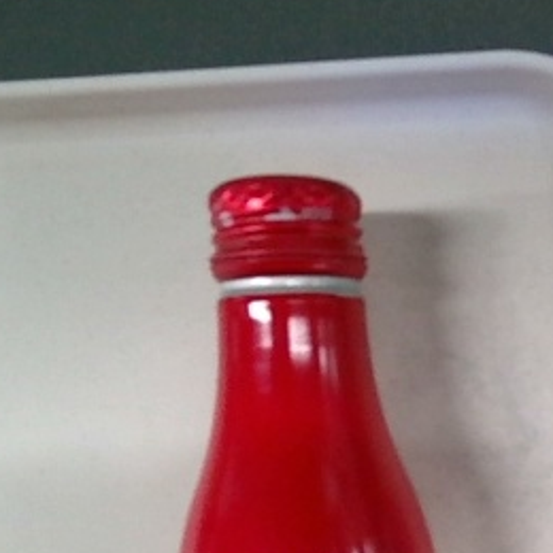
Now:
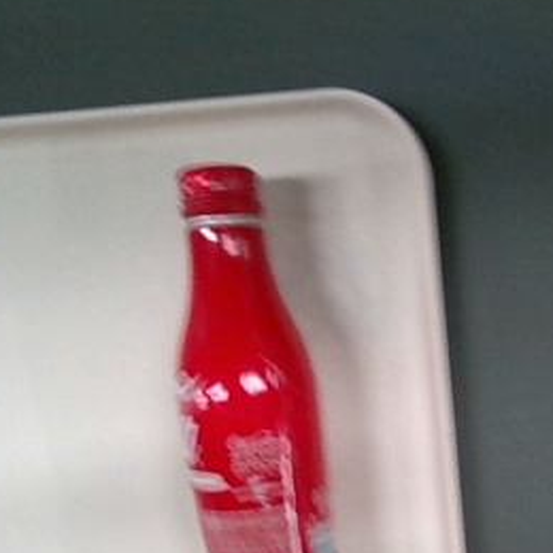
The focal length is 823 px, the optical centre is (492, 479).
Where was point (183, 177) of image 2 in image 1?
[226, 201]
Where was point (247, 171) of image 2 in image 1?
[341, 190]
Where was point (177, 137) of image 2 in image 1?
[222, 131]
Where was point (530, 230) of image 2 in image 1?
out of view
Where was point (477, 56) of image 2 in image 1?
out of view
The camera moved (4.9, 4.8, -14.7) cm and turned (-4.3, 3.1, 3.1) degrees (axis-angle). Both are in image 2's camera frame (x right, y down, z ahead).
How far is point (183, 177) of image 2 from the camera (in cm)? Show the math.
Match in image 1: (226, 201)
Lens distortion: small
Corrected for the turn = (226, 201) rotated by (4.3, -3.1, -3.1) degrees = (150, 141)
Disparity in y = 141 - 177 = -36 px
Pixels from centre = 141 - 479 = -338 px
Depth = (focal length × move down - pixels from centre × move ahead) / disparity = (823 × 4.8 - (-338) × (-14.7)) / (-36) = (3950.4 - 4968.6) / (-36) = -1018.2 / (-36) = 28.3 cm
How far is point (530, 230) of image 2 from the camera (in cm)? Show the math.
Match in image 1: out of view, so can't triangulate
Depth ≈ 32.2 cm
